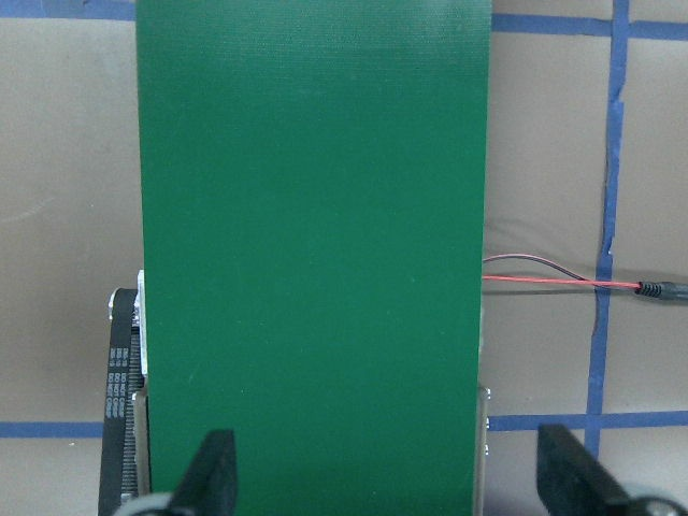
Prompt: Which one's nearer, the surface at (412,294) or the surface at (661,231)? Use a full sentence.
Response: Comparing the surface at (412,294) with the surface at (661,231), the nearer to the camera is the surface at (412,294).

Prompt: Tell me the distance from the viewpoint to the surface at (34,114). Round it. Tell me briefly.
Response: The depth at the surface at (34,114) is 11 inches.

Prompt: How much distance separates the camera from the surface at (440,314)? Round it. Answer in a sentence.
Response: The camera's distance to the surface at (440,314) comes out to 9 inches.

